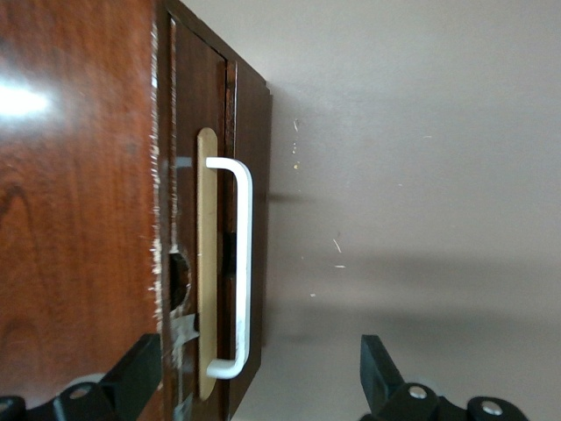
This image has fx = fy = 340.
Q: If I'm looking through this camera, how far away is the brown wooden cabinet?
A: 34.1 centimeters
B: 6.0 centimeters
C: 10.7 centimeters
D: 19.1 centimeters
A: D
